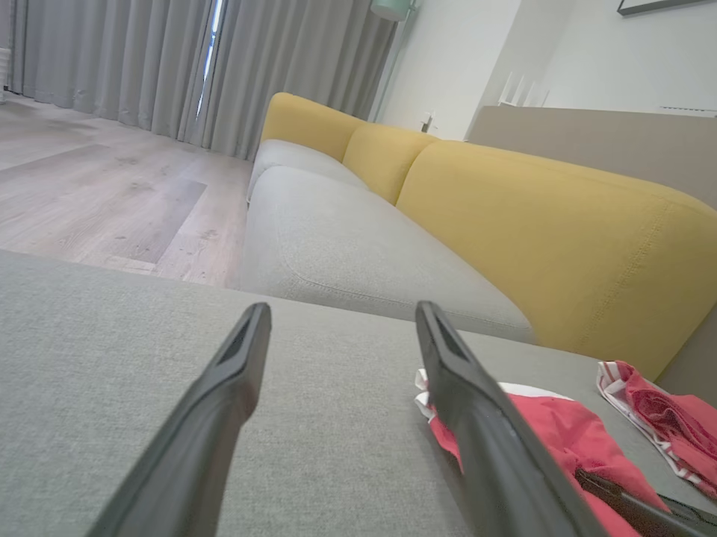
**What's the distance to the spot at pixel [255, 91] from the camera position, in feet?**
10.5 feet.

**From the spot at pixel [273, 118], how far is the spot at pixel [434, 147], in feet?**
5.0 feet.

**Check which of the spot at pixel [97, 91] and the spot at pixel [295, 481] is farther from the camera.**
The spot at pixel [97, 91].

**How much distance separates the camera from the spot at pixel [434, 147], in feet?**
5.1 feet.

